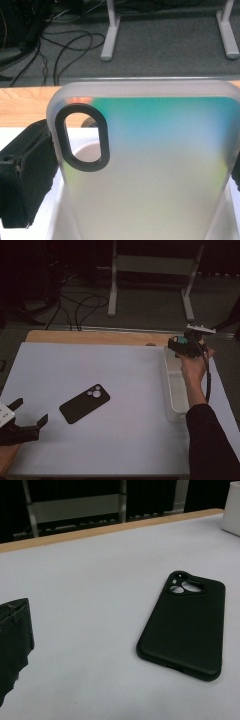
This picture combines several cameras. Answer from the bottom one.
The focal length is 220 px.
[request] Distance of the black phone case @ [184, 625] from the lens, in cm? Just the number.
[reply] 22.8
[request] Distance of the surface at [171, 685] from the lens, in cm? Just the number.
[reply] 18.4
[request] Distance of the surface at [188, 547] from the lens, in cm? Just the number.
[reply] 41.3
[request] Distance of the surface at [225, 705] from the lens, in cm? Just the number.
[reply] 17.1
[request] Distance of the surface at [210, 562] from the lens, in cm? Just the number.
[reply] 36.6
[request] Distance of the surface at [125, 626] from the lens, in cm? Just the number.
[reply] 24.0
